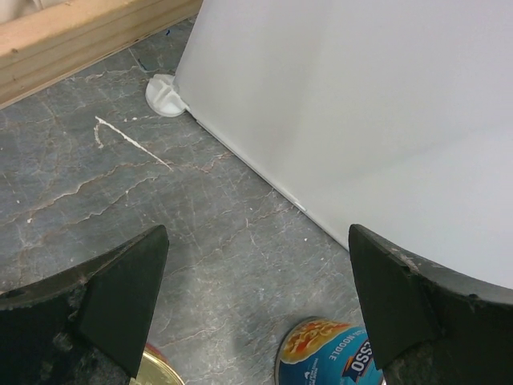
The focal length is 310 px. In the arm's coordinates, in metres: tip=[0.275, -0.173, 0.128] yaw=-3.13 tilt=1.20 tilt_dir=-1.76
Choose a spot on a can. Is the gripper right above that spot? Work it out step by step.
Can: pixel (323, 352)
Where the gripper would land: (191, 251)
Offset right in the image: about 0.084 m
Offset up in the image: about -0.072 m
Image right, in the arm's axes = (cos(yaw), sin(yaw)) = (cos(-3.13), sin(-3.13)) = (-1.000, -0.012)
Image up, in the arm's axes = (-sin(yaw), cos(yaw)) = (0.012, -1.000)
Move = offset right * image right + offset up * image up = 0.084 * (-1.000, -0.012) + (-0.072) * (0.012, -1.000) = (-0.085, 0.071) m
Goal = tip + move = (0.275, -0.173) + (-0.085, 0.071) = (0.190, -0.102) m
Length of the move = sqrt((-0.085)^2 + 0.071^2) = 0.111 m
Lined up (within 0.02 m)? 0.111 >= 0.02, so no
